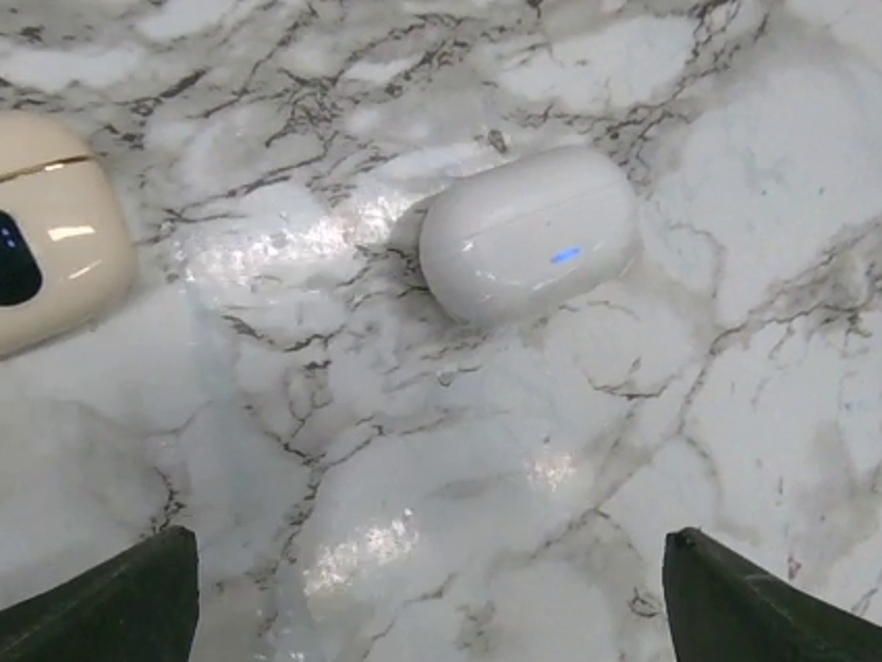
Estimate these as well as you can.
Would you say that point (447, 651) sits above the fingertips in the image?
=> nope
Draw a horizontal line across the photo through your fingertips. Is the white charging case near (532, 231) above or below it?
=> above
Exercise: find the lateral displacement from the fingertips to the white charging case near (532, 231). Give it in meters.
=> right: 0.024 meters
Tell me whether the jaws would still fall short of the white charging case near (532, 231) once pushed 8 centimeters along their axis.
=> yep
